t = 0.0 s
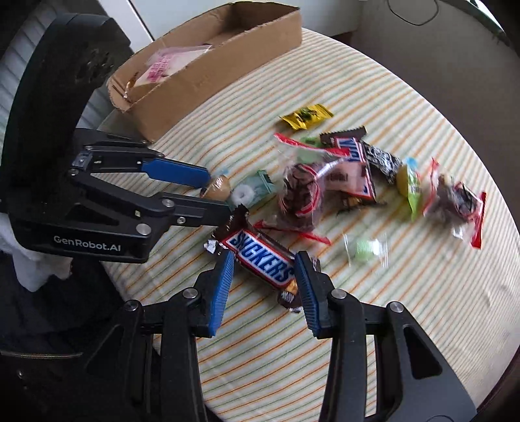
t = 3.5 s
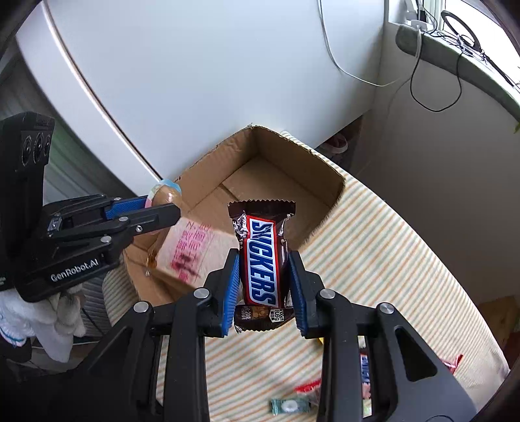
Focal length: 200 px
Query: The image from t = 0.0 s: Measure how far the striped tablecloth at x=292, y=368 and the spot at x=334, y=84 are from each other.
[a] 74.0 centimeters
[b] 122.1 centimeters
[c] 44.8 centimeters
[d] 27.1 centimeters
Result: [d] 27.1 centimeters
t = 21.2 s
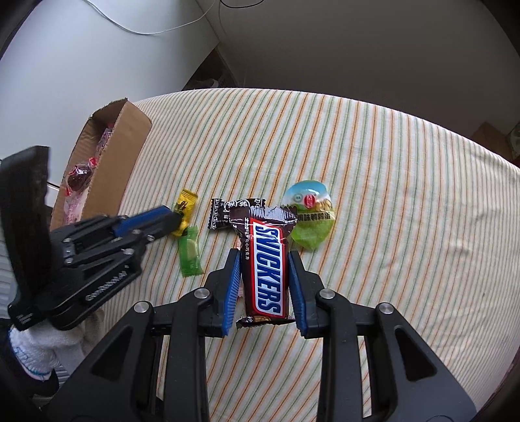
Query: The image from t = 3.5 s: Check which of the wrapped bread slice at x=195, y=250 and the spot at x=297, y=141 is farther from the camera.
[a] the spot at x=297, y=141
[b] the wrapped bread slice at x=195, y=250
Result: [a] the spot at x=297, y=141
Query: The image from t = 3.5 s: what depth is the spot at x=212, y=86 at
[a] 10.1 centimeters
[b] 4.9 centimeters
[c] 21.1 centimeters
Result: [c] 21.1 centimeters
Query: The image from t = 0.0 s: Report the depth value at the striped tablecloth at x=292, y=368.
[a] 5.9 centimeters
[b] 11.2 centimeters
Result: [b] 11.2 centimeters
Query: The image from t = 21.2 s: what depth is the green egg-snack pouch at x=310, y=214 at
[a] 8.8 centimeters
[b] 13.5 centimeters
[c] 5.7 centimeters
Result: [b] 13.5 centimeters
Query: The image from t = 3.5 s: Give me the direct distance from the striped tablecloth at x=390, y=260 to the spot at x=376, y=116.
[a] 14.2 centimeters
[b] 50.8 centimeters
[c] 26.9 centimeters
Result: [b] 50.8 centimeters
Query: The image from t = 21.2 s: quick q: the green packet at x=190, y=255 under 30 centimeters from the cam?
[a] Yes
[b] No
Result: [a] Yes
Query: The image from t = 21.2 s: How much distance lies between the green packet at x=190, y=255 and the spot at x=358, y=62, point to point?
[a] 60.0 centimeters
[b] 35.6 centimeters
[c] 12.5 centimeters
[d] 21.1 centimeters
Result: [a] 60.0 centimeters
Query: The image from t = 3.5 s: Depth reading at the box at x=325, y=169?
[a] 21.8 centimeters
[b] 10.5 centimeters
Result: [a] 21.8 centimeters
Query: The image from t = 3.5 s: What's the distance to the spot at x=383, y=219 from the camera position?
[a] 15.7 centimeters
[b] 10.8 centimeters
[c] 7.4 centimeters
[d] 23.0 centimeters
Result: [d] 23.0 centimeters
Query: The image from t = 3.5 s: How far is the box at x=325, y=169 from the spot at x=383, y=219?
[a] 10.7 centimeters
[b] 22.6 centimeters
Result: [a] 10.7 centimeters
